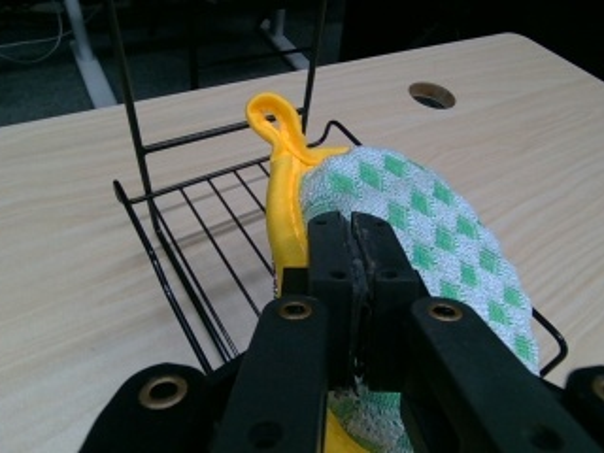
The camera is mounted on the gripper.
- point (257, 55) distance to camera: 165.9 centimeters
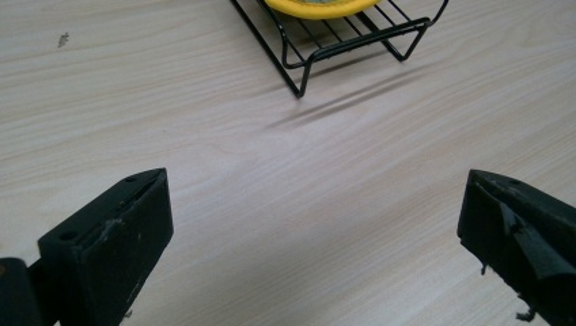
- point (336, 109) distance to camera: 22.6 centimeters
